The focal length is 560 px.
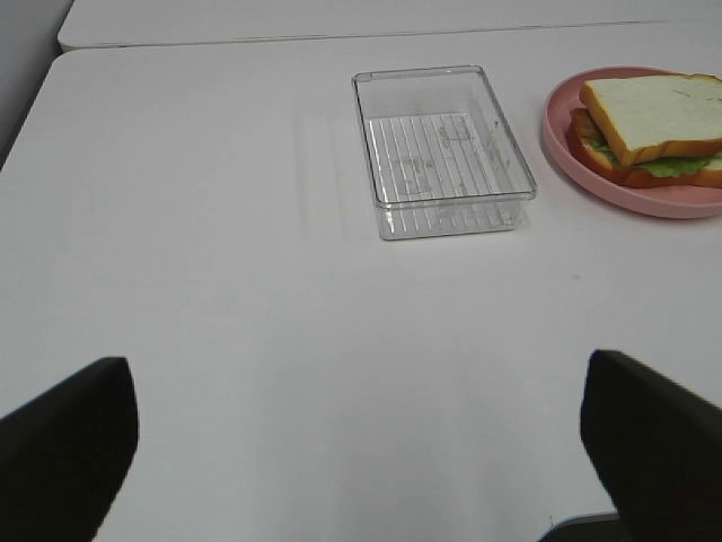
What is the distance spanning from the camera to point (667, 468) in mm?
93

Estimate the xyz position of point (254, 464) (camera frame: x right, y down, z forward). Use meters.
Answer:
(-0.066, 0.137, 0.353)

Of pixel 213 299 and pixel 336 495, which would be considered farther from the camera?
pixel 213 299

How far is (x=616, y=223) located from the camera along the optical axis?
0.497 metres

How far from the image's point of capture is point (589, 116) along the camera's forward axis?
541mm

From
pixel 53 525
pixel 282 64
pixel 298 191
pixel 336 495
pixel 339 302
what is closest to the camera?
pixel 53 525

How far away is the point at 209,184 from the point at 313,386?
0.764ft

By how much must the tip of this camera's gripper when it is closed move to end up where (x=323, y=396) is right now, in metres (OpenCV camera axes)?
(-0.024, 0.072, 0.263)

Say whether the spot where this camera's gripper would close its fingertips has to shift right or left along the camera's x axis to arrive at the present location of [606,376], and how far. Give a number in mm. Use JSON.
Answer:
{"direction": "right", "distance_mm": 49}

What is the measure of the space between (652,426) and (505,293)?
35.3 centimetres

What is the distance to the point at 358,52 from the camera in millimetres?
678

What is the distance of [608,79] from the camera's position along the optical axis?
549 millimetres

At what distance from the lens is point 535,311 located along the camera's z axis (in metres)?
0.433

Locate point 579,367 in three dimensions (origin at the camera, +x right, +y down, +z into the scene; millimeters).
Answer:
(158, 87, 401)

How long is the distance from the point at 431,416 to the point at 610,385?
0.279 m

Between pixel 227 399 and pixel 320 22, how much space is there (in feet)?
1.716

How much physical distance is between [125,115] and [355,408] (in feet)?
1.333

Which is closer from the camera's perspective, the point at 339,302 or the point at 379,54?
the point at 339,302

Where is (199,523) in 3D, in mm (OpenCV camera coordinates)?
(-94, 163, 331)

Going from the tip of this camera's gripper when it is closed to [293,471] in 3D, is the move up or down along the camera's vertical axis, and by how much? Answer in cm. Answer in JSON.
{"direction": "down", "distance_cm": 10.9}

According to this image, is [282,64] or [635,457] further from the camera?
[282,64]

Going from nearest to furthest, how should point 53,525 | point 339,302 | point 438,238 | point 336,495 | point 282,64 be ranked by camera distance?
point 53,525 → point 336,495 → point 339,302 → point 438,238 → point 282,64

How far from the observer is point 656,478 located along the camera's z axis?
0.097 meters

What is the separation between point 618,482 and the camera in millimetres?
108

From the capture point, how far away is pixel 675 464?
0.091 metres

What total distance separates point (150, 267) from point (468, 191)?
0.947 feet

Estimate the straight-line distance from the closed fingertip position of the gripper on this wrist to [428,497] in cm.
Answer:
25.4
